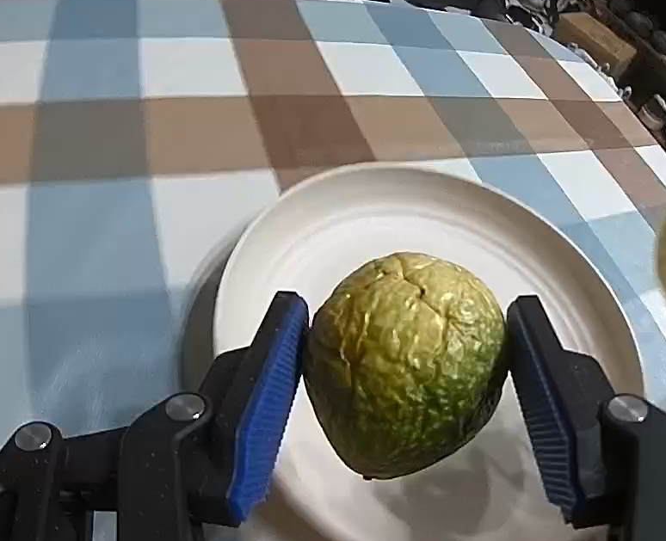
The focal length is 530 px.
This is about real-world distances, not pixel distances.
Measured point to point, the spot at (494, 376) and the spot at (422, 304) are 2.3 cm apart.
From where the picture was taken, the spot at (638, 230) is about 33.6 cm away.
In this photo, of the spot at (612, 328) and the spot at (403, 310), the more distant one is the spot at (612, 328).
The distance separating the spot at (403, 310) and the spot at (638, 230) is roughly 30.7 cm.
The actual distance between the spot at (612, 328) and the spot at (33, 152) is close to 31.3 cm.
Depth-wise, the spot at (447, 41) exceeds the spot at (33, 152) by 18.4 cm.
The spot at (422, 304) appears at a camera distance of 11.0 cm.
